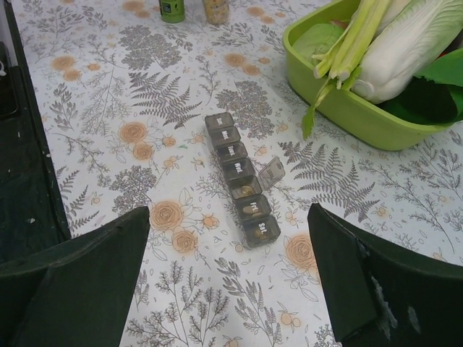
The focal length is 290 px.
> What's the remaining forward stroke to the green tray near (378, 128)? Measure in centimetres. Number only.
21.2
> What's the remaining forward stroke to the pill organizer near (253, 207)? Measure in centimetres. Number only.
10.6
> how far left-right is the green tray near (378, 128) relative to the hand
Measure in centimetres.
right: 19.7
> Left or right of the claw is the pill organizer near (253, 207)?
right
